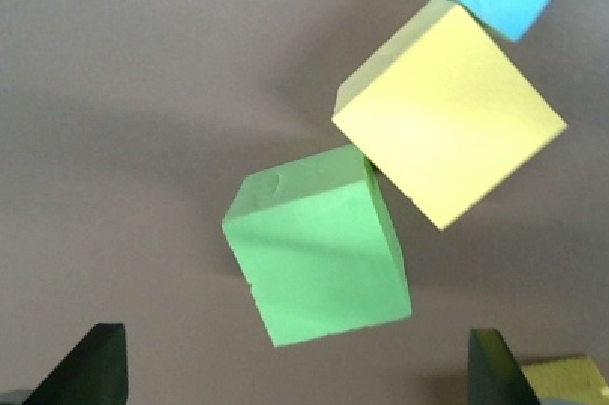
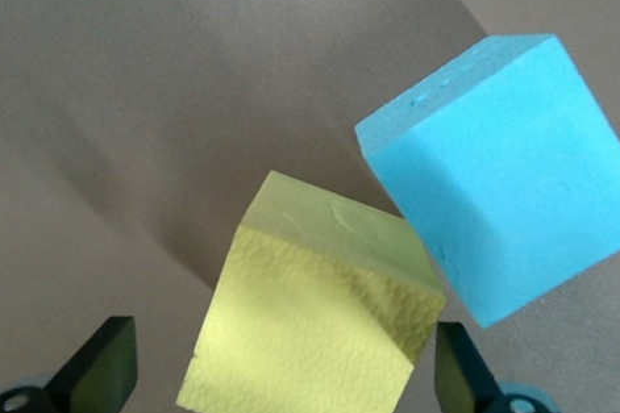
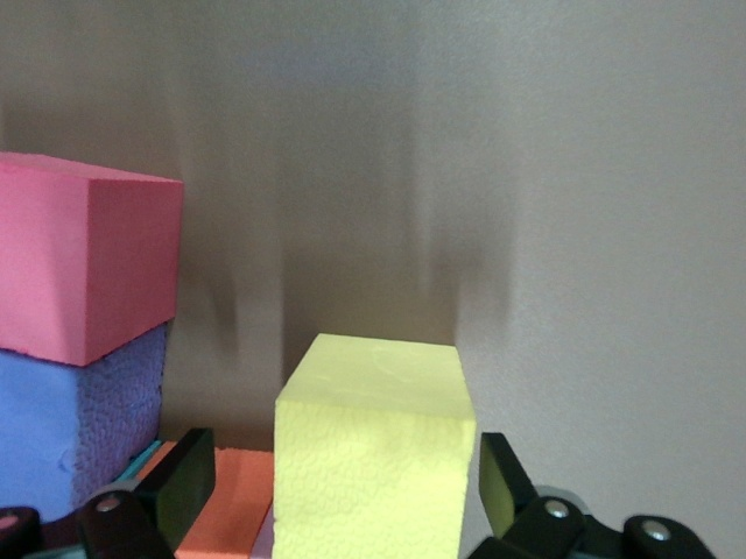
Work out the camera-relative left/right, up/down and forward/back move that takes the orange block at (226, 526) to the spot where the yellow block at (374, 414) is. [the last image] right 5.5cm; up 5.2cm; back 3.6cm
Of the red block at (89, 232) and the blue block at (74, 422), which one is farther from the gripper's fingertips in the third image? the red block
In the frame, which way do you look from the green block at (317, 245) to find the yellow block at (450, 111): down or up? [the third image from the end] up
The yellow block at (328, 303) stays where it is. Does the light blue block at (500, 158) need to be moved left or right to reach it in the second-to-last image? left
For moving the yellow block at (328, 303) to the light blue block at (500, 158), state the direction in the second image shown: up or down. up
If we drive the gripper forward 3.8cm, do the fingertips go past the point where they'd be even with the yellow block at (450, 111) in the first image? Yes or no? no
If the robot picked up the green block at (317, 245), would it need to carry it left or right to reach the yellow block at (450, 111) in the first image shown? right
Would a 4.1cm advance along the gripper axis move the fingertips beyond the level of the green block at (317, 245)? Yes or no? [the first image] no
